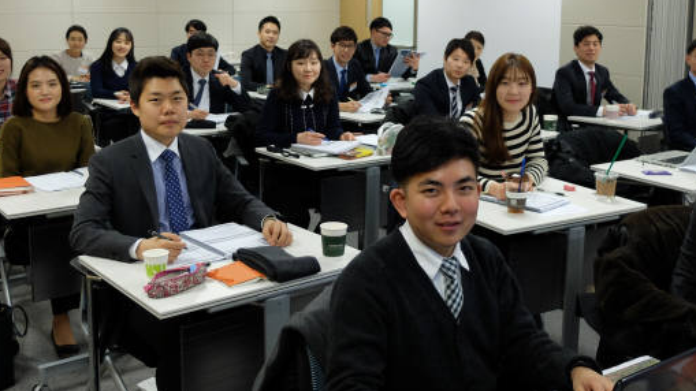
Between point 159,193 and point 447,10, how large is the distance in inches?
303

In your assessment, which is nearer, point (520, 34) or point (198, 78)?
point (198, 78)

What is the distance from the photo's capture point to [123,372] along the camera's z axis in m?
3.78

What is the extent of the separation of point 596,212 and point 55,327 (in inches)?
100

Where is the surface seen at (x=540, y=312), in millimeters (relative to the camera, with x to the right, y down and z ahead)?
(865, 524, 3735)

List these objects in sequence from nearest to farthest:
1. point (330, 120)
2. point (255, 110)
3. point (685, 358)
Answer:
point (685, 358) < point (330, 120) < point (255, 110)

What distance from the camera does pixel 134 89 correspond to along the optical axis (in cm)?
317

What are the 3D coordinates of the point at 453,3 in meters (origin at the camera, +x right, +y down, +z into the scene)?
(1.28, -2.33, 10.18)

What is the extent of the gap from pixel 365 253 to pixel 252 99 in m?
5.76

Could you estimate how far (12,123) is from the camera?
163 inches

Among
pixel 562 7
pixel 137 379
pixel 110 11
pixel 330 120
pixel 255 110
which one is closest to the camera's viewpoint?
pixel 137 379

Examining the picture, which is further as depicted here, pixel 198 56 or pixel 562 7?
pixel 562 7

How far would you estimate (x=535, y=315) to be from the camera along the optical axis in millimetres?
3800

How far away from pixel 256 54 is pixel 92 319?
5.97 m

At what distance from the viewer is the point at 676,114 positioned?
18.9ft

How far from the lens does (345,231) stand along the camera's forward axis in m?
2.90

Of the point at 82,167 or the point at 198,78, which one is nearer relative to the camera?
the point at 82,167

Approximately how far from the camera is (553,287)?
146 inches

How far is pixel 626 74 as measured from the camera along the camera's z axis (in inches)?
313

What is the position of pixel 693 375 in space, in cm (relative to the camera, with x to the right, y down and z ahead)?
(61, 32, 147)

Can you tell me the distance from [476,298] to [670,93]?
14.6 ft

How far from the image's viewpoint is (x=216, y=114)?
6.56m

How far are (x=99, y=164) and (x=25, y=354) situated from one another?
1.39 m
